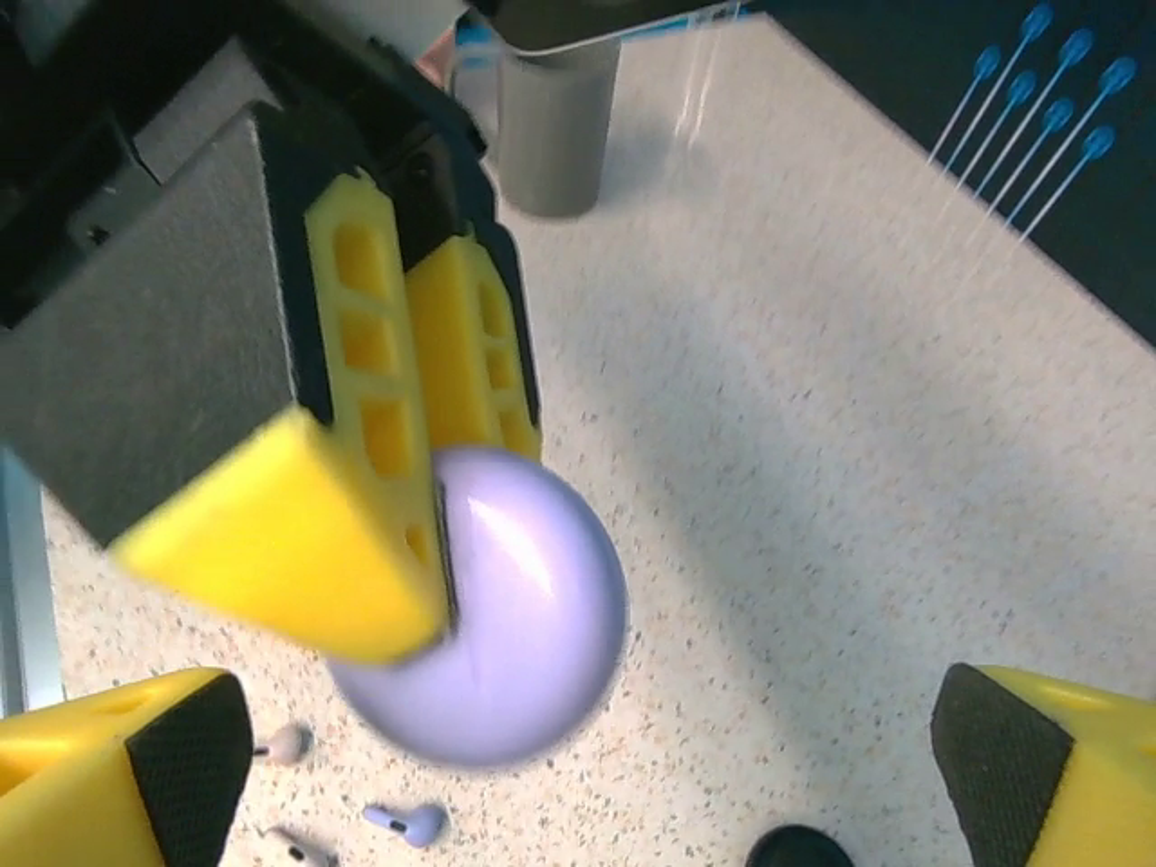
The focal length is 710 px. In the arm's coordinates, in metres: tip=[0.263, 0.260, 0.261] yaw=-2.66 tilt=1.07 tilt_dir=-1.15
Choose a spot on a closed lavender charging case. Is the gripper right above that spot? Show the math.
Closed lavender charging case: pixel (497, 633)
Where the gripper would land: (588, 709)
Gap right in the picture ≈ -0.013 m
Gap up in the picture ≈ 0.009 m
Picture right, in the arm's axes = (cos(yaw), sin(yaw)) = (cos(-2.66), sin(-2.66)) = (-0.886, -0.463)
Picture up, in the arm's axes = (-sin(yaw), cos(yaw)) = (0.463, -0.886)
Move = gap right · picture right + gap up · picture up = -0.013 · (-0.886, -0.463) + 0.009 · (0.463, -0.886) = (0.016, -0.002) m
New position = tip + move = (0.263, 0.260) + (0.016, -0.002) = (0.279, 0.258) m
Distance to move = √(0.016² + (-0.002)²) = 0.016 m
Lined up (within 0.02 m)? 0.016 < 0.02, so yes
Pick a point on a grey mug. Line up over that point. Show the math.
Grey mug: pixel (551, 118)
Where the gripper would land: (588, 709)
Gap right in the picture ≈ -0.003 m
Gap up in the picture ≈ 0.406 m
Picture right, in the arm's axes = (cos(yaw), sin(yaw)) = (cos(-2.66), sin(-2.66)) = (-0.886, -0.463)
Picture up, in the arm's axes = (-sin(yaw), cos(yaw)) = (0.463, -0.886)
Move = gap right · picture right + gap up · picture up = -0.003 · (-0.886, -0.463) + 0.406 · (0.463, -0.886) = (0.191, -0.358) m
New position = tip + move = (0.263, 0.260) + (0.191, -0.358) = (0.454, -0.098) m
Distance to move = √(0.191² + (-0.358)²) = 0.406 m
Lined up already (within 0.02 m)? 0.406 ≥ 0.02, so no
